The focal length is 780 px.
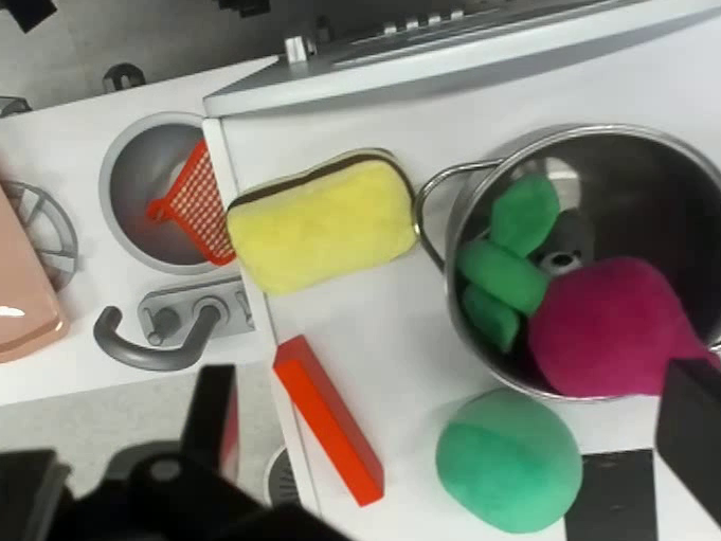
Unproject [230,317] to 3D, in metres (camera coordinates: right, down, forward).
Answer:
(-0.136, 0.049, 0.801)

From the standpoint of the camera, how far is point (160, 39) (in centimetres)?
115.5

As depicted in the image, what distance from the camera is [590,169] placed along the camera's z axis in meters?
0.351

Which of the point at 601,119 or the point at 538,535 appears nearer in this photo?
the point at 601,119

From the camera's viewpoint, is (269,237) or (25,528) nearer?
(25,528)

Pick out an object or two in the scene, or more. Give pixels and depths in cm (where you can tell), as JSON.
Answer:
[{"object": "faucet", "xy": [165, 345]}, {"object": "magenta plushie", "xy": [605, 324], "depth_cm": 31.3}, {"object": "steel pot", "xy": [663, 194], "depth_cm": 34.0}, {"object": "red-orange block", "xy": [329, 419], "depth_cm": 38.0}, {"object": "yellow striped block", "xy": [329, 224], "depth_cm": 33.3}]

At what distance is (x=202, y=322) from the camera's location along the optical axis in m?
0.747

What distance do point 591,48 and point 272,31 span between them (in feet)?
2.799

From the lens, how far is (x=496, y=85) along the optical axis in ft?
1.180

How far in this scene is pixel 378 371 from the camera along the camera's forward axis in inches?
15.93

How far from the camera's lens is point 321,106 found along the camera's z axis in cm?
36.5

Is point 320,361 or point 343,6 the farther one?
point 343,6

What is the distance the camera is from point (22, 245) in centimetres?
75.7

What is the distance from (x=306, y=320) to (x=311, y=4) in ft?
2.621

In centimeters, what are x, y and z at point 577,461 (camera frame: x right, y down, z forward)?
(10.1, 9.0, 36.8)

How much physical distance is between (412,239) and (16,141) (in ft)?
1.846

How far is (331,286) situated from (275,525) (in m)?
0.302

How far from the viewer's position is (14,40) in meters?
1.167
